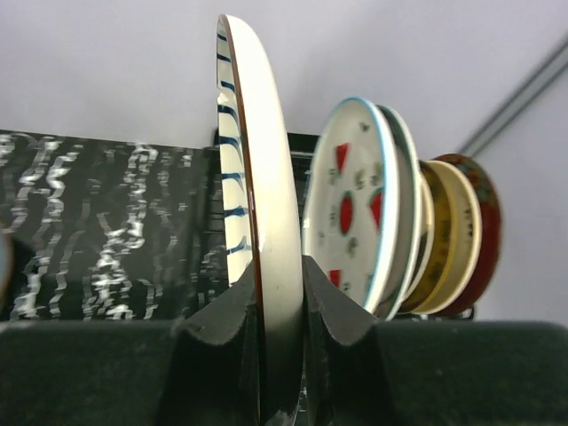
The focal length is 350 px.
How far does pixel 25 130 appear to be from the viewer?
2.071 ft

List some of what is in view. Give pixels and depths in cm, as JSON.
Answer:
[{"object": "dark-striped white plate", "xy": [266, 177], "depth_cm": 9.5}, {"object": "racked plates", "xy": [354, 213], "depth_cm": 29.3}]

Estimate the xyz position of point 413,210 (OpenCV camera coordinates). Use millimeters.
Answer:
(78, -4, 216)

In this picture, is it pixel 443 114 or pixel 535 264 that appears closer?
pixel 535 264

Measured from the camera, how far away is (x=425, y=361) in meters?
0.03

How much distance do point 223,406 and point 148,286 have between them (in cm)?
53.2

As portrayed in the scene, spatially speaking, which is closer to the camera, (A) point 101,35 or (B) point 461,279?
(B) point 461,279

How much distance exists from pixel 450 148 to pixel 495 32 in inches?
9.76

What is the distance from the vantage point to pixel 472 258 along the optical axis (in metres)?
0.28

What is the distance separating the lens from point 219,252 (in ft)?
1.93

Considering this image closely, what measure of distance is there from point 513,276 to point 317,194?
39.8 cm

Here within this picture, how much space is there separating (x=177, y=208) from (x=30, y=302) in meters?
0.26

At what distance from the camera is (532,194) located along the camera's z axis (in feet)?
1.74

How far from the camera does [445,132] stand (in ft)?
2.11

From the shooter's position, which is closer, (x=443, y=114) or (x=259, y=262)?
(x=259, y=262)

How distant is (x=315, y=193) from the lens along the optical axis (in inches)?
14.92

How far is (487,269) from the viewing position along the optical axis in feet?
0.90

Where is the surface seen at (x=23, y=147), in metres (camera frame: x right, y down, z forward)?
(-0.473, -0.124, 0.615)
